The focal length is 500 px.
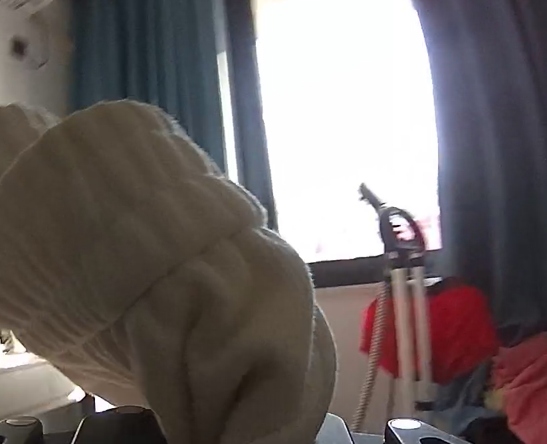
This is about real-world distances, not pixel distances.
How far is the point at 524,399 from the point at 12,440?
54.49 inches

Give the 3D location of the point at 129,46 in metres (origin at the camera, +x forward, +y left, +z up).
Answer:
(2.022, 0.610, 0.782)

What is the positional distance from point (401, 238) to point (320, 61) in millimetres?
965

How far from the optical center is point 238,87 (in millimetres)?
2029

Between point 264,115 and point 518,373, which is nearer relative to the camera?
point 518,373

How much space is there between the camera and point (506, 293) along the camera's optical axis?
4.760ft

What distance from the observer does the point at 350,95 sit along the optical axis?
1.88 m

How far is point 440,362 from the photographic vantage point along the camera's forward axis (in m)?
1.28

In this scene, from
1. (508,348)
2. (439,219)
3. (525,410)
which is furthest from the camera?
(439,219)

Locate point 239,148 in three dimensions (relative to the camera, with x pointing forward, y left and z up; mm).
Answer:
(2015, 135, 299)

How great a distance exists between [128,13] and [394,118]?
123.3cm

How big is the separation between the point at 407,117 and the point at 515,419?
1114 millimetres

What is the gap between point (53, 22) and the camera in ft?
6.64

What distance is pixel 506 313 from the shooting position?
1.43 meters

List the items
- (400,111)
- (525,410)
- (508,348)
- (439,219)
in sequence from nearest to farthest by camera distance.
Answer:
(525,410) → (508,348) → (439,219) → (400,111)

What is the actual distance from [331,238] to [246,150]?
1.631 ft

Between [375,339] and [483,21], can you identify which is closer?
[375,339]

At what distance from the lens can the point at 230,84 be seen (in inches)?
79.83

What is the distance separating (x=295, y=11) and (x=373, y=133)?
633 mm

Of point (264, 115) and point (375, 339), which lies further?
point (264, 115)

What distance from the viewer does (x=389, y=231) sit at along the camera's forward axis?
1096 millimetres

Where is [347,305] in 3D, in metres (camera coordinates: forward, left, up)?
(1.717, -0.264, -0.289)

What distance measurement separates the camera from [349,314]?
1.71 meters
